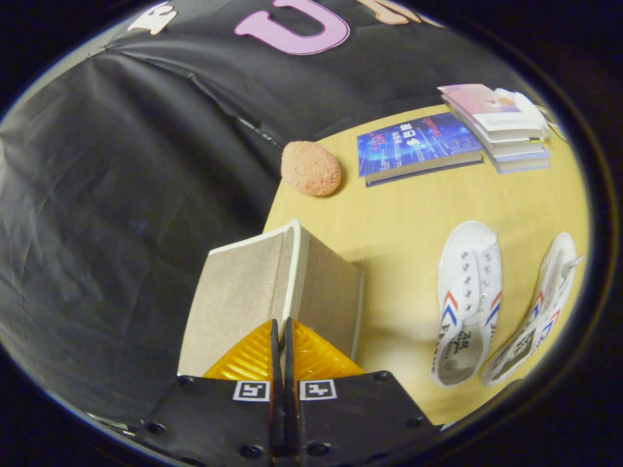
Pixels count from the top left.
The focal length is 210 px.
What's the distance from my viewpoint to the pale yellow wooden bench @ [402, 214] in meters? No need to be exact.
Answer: 0.41 meters
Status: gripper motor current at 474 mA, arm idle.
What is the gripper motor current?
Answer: 474 mA
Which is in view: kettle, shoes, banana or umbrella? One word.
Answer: Shoes
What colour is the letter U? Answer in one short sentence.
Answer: The letter U is light purple.
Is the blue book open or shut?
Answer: Shut
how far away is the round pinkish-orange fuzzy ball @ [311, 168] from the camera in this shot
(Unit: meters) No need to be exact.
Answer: 0.52 meters
